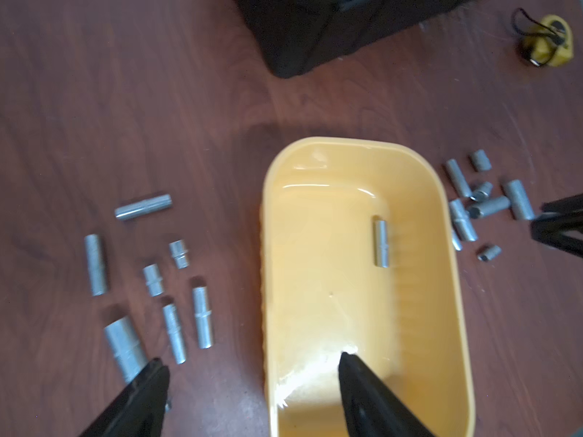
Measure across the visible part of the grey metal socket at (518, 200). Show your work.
True size ≈ 5.0 cm
Endpoints: (510, 181), (527, 220)
Size in pixels = √((527 − 510)² + (220 − 181)²) = 43 px
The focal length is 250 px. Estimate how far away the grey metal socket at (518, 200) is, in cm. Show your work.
Depth = focal length × true size ÷ size in pixels = 250 × 5.0 ÷ 43 = 29.1 cm
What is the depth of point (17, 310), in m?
0.194
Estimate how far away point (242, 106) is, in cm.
25.8
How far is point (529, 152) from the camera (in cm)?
32.7
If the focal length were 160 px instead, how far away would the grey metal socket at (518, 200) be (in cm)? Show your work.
Depth = focal length × true size ÷ size in pixels = 160 × 5.0 ÷ 43 = 18.6 cm
